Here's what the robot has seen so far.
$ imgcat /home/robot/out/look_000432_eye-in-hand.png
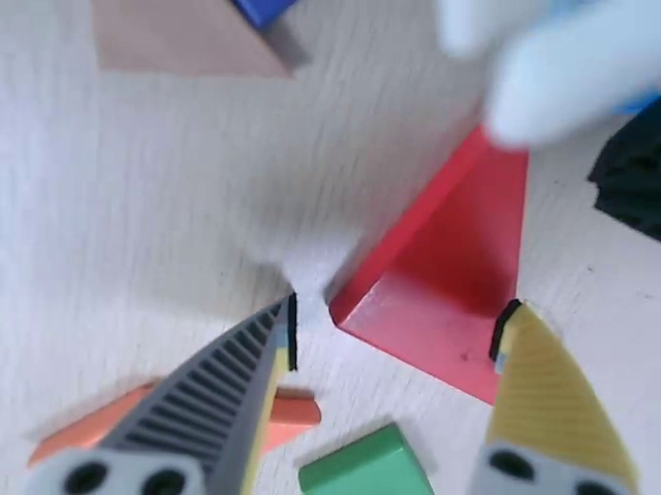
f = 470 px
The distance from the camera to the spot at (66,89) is 8.5 centimeters.
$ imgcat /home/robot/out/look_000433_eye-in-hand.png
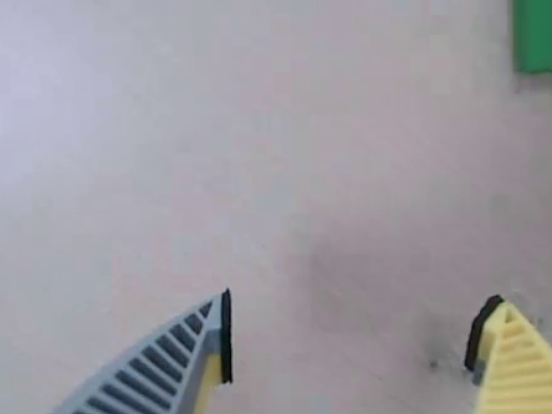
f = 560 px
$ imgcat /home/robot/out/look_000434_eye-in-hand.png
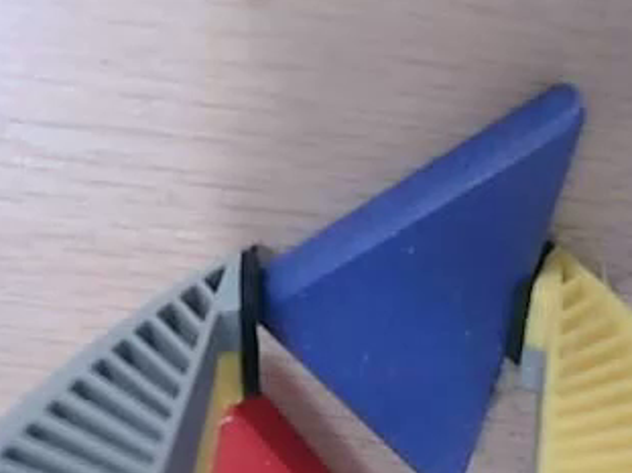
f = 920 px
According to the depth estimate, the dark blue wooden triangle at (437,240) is 10.8 centimeters from the camera.
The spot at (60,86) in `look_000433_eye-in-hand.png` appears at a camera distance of 13.8 centimeters.
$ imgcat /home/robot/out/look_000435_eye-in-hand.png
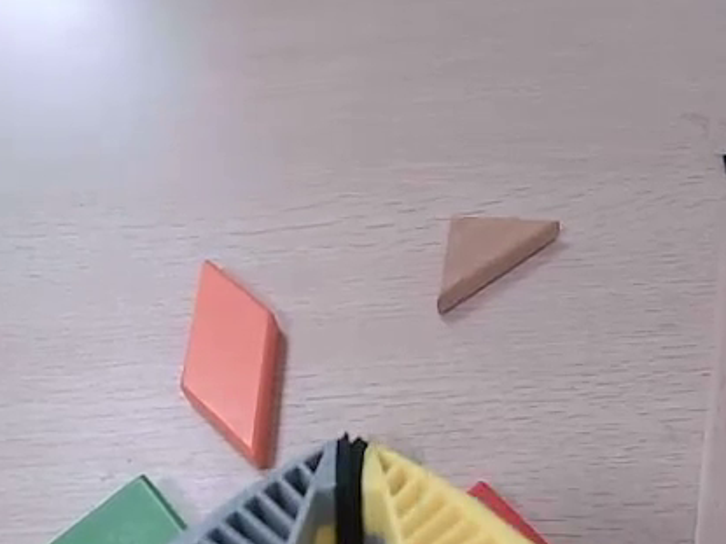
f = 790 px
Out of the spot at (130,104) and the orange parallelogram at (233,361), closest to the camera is the orange parallelogram at (233,361).
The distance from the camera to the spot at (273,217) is 27.5 centimeters.
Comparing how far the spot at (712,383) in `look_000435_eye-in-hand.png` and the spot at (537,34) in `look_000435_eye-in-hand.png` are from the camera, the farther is the spot at (537,34) in `look_000435_eye-in-hand.png`.
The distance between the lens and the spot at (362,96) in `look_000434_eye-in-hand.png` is 9.9 centimeters.
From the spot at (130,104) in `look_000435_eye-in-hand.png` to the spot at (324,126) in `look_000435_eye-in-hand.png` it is 8.2 centimeters.
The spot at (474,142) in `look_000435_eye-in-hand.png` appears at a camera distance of 28.4 centimeters.
